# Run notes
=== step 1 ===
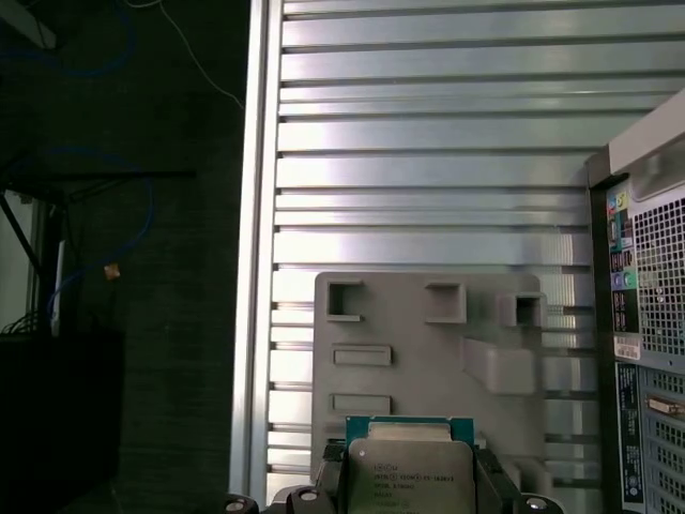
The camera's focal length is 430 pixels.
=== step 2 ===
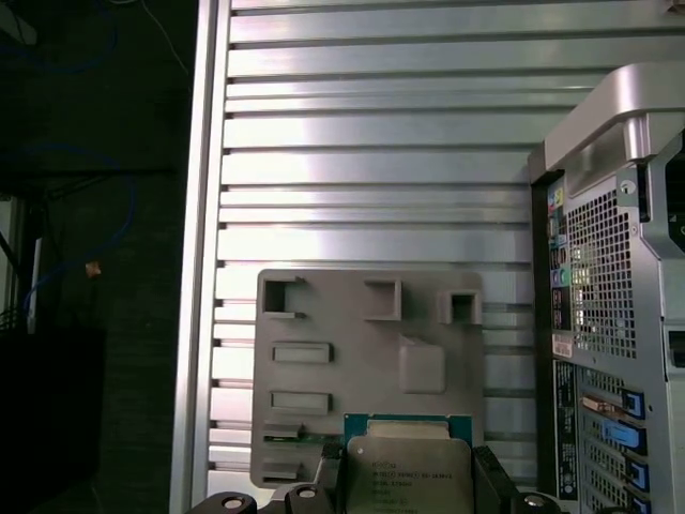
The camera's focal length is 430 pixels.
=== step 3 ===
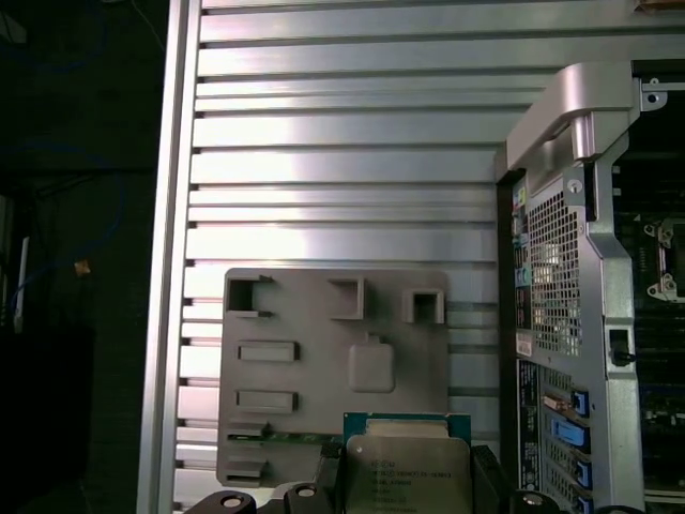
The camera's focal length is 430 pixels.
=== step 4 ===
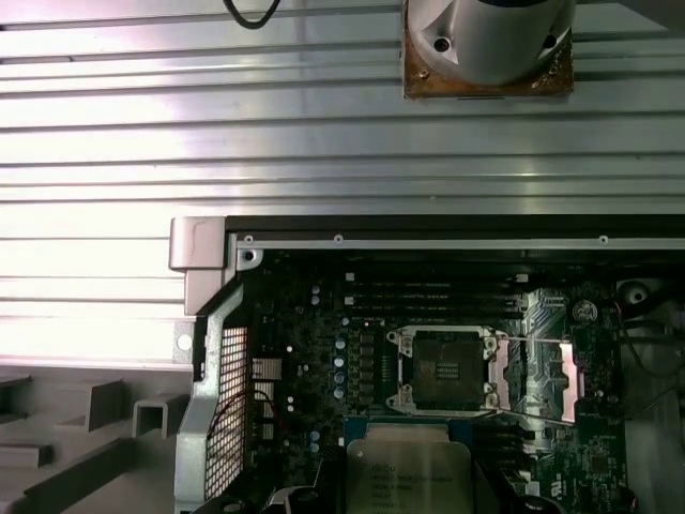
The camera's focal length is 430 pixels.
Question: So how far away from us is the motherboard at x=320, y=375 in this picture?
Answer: 35.9 cm

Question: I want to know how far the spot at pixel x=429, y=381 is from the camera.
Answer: 34.9 cm

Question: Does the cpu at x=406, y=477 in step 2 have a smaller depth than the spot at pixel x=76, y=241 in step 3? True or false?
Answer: true

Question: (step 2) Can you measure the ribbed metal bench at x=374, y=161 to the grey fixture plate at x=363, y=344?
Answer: 18.3 cm

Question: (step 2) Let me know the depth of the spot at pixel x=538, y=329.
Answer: 38.1 cm

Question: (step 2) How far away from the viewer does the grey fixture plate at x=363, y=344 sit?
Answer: 40.4 cm

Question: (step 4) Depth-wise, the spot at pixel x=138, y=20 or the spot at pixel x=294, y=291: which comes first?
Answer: the spot at pixel x=294, y=291

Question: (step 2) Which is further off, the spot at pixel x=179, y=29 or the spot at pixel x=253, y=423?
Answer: the spot at pixel x=179, y=29

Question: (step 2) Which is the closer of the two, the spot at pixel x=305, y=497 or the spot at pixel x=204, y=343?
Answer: the spot at pixel x=305, y=497

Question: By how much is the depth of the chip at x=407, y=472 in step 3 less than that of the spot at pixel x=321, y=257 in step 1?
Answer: 29.5 cm

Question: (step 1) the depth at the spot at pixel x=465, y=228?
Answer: 42.4 cm

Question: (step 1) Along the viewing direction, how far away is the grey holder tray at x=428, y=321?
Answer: 40.4 cm

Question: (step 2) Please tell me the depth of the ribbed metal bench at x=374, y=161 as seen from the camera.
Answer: 43.0 cm

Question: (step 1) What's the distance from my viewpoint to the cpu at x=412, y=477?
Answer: 14.4 cm

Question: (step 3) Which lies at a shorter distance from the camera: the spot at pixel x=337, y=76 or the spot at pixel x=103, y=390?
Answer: the spot at pixel x=337, y=76

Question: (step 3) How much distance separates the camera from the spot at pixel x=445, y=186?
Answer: 41.7 cm

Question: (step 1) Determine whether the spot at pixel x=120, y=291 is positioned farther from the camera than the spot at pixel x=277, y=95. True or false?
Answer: true

